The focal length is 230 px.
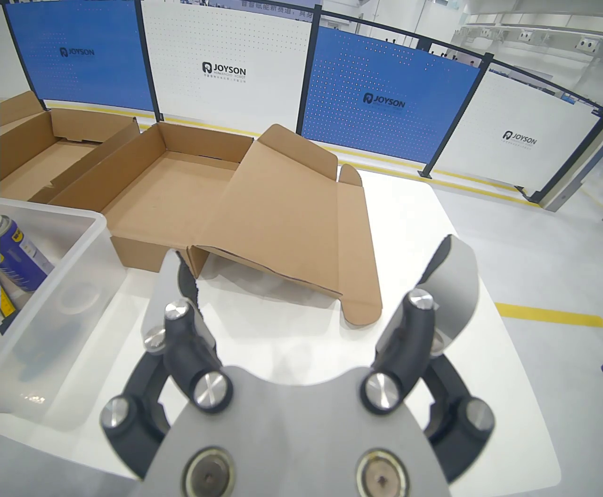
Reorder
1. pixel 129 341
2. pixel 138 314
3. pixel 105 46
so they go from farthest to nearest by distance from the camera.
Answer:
pixel 105 46 > pixel 138 314 > pixel 129 341

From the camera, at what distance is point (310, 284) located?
0.874ft

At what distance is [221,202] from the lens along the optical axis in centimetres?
32.5

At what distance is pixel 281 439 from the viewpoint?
4.9cm

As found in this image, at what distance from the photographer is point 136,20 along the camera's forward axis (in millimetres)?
1760

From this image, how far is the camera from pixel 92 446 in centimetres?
17.7

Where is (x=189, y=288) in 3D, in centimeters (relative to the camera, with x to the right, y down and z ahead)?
(-4.9, 2.2, 9.8)

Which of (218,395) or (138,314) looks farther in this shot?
(138,314)

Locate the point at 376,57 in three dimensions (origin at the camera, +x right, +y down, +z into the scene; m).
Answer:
(0.647, -1.552, 1.854)

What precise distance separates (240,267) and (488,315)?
15.42 inches

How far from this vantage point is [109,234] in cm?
23.8

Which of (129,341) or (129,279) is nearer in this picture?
(129,341)

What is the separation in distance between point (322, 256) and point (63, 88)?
358.8 centimetres

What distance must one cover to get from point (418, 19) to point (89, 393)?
132.83 inches

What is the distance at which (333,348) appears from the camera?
275mm

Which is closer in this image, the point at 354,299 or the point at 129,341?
the point at 129,341

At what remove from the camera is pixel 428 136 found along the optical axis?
2271 mm

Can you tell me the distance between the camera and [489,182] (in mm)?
2570

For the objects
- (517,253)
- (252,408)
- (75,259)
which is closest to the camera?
(252,408)

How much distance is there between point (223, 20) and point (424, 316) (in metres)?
2.586

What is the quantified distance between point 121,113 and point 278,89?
5.804ft

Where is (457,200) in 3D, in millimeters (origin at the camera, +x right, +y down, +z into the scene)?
(1543, -382, 2182)

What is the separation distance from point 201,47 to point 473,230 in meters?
2.857
